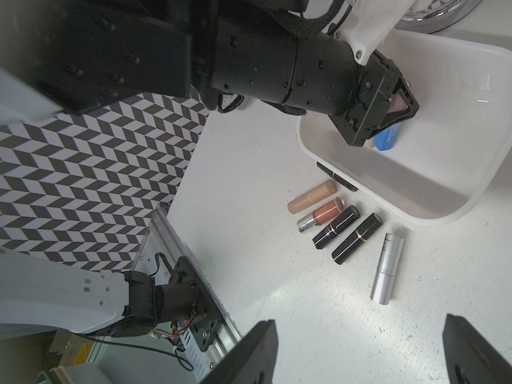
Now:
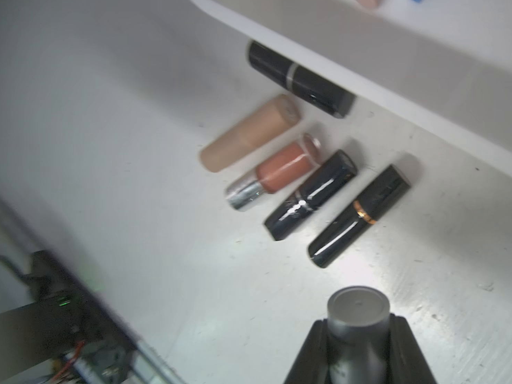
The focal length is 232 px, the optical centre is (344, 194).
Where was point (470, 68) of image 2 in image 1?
[409, 174]
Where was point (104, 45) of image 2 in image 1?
[251, 153]
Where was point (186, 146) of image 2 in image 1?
[280, 201]
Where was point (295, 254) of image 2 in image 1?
[326, 259]
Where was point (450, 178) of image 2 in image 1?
[401, 221]
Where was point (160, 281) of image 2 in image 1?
[249, 275]
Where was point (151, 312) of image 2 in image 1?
[239, 295]
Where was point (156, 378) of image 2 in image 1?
[229, 340]
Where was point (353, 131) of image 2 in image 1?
[360, 198]
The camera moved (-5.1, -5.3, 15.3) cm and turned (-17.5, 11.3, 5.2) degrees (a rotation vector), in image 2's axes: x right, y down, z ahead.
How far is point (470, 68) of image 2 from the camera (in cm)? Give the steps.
Match in image 1: (409, 174)
Lens distortion: small, but non-square pixels can throw off triangulation
Depth by eye ≈ 12.7 cm
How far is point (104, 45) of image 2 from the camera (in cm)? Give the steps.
Match in image 1: (251, 153)
Lens distortion: small, but non-square pixels can throw off triangulation
Depth by eye ≈ 22.4 cm
